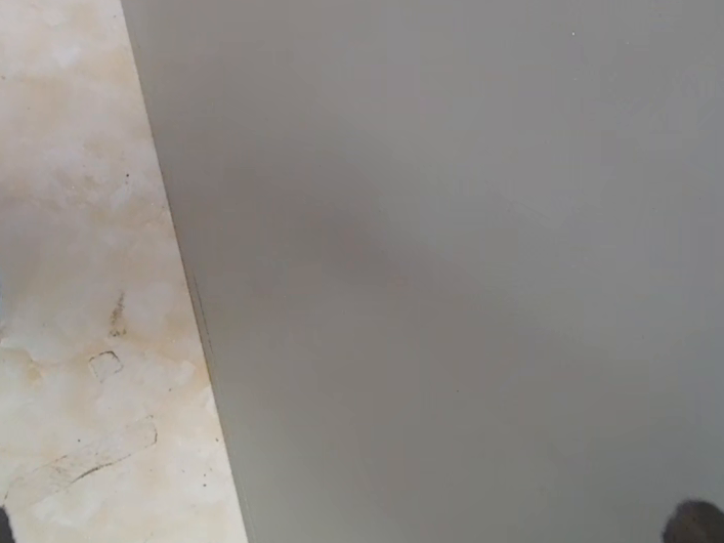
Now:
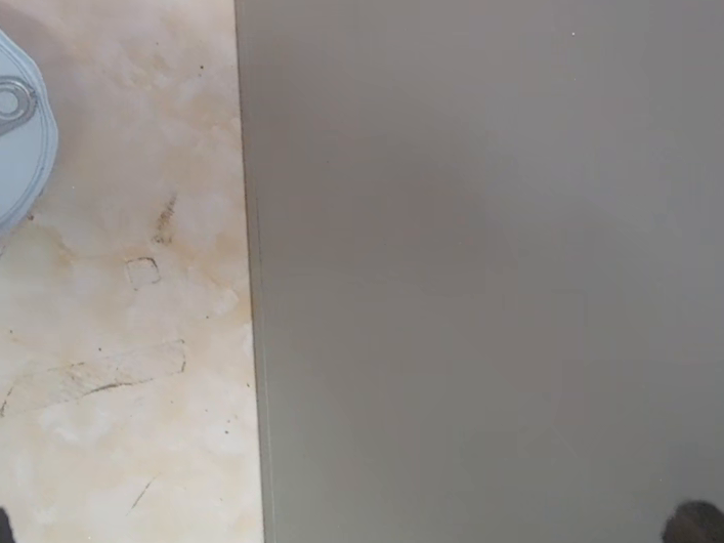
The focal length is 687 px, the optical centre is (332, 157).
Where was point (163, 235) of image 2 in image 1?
[117, 328]
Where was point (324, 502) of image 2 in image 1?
[286, 522]
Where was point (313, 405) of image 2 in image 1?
[263, 442]
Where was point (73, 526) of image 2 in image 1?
out of view
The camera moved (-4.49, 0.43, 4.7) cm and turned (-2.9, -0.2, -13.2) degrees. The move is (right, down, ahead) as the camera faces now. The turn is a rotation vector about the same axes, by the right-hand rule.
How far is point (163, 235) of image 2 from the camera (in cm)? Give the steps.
Same point in image 1: (117, 328)
Lens distortion: small, but non-square pixels can throw off triangulation
Depth by eye: about 28.9 cm
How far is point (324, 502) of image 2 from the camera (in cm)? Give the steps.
Same point in image 1: (286, 522)
Lens distortion: small, but non-square pixels can throw off triangulation
Depth by eye: about 24.1 cm
